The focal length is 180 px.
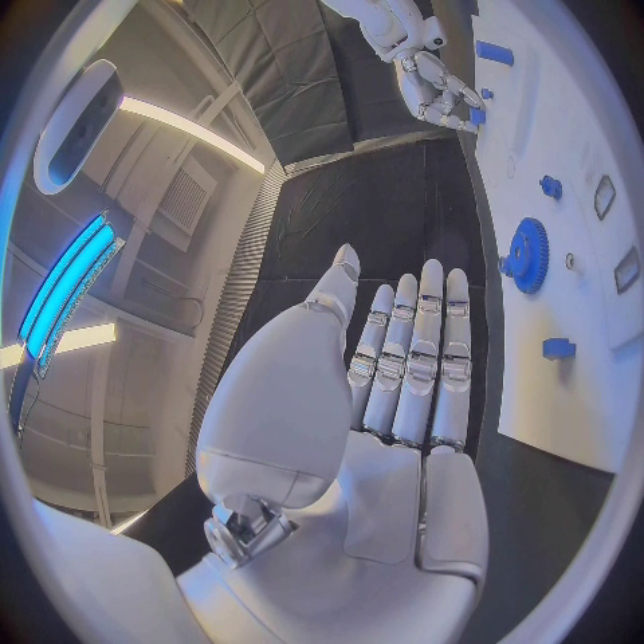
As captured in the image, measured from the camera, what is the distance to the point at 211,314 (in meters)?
1.353

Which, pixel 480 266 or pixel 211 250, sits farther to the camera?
pixel 211 250

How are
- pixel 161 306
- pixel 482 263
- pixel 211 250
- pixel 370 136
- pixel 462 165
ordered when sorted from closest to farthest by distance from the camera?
pixel 482 263 < pixel 462 165 < pixel 370 136 < pixel 161 306 < pixel 211 250

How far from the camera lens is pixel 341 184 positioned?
3.308 ft

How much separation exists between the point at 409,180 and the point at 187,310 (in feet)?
6.296

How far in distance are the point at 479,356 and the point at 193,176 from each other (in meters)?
2.439

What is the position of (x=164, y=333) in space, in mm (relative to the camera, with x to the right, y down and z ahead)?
(-1413, 68, 1247)

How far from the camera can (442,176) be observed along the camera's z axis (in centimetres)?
68.6

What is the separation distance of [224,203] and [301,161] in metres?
0.976

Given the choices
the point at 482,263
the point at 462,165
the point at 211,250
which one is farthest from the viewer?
the point at 211,250

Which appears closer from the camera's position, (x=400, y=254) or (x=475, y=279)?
(x=475, y=279)

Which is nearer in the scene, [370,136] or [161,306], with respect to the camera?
[370,136]

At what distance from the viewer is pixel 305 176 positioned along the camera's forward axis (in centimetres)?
122.8

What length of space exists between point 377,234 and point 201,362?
4.789ft

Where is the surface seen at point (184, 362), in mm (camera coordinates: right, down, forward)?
(-1259, 281, 1345)

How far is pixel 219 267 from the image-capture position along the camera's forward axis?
59.01 inches

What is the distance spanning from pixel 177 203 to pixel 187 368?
1272 mm

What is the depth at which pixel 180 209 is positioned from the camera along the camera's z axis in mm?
1332

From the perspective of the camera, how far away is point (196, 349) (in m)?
1.341

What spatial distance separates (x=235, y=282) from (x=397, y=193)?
3.962ft

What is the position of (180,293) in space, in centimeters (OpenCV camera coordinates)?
(-136.9, -23.3, 141.1)

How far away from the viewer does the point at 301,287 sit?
0.940 metres

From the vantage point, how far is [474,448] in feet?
1.342
